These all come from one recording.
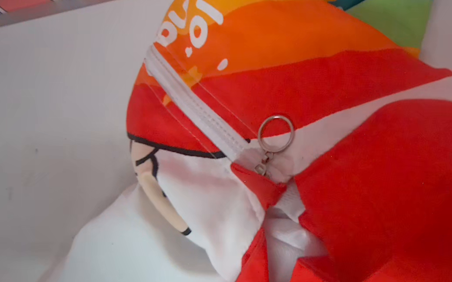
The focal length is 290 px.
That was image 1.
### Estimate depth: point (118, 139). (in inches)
12.3

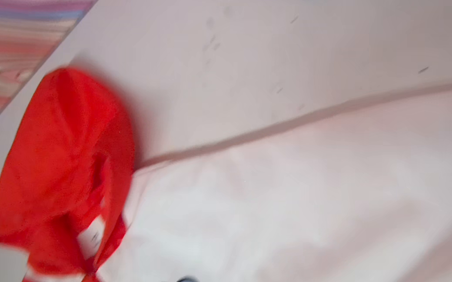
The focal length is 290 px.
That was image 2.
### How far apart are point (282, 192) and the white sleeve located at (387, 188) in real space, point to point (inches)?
3.2

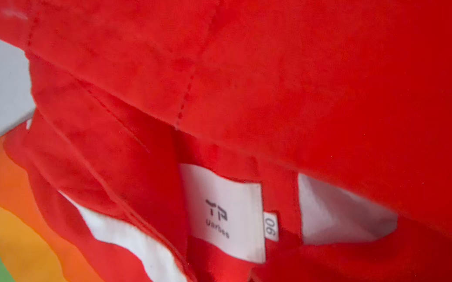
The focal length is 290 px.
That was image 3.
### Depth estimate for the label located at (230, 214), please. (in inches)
4.5

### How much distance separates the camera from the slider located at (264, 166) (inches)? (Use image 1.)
6.7

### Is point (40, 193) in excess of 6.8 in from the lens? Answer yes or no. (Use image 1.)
Yes.

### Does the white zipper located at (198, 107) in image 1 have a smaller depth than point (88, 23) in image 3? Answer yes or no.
No.

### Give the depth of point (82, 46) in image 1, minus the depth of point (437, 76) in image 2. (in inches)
7.7

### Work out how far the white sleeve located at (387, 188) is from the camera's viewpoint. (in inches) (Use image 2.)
7.5

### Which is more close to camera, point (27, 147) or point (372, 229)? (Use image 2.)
point (372, 229)

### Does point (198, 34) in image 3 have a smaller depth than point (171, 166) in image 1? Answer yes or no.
Yes.

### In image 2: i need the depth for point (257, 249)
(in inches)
9.6

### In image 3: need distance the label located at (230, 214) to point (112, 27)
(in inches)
2.8

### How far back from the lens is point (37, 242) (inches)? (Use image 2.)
15.8

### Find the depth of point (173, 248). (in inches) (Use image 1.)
8.4

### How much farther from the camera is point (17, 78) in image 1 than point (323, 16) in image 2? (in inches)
7.1

